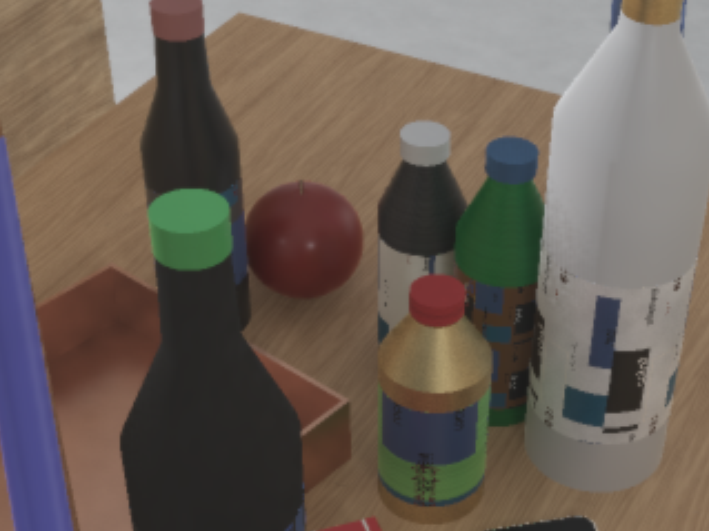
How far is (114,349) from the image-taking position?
3.088ft

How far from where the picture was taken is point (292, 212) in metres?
0.94

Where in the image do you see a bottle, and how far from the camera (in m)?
(207, 454), 0.573 m

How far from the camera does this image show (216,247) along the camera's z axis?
1.761ft

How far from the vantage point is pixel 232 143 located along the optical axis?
2.897 feet

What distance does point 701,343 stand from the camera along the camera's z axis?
0.94 meters

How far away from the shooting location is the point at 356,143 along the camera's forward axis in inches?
45.54

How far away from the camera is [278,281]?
37.58 inches
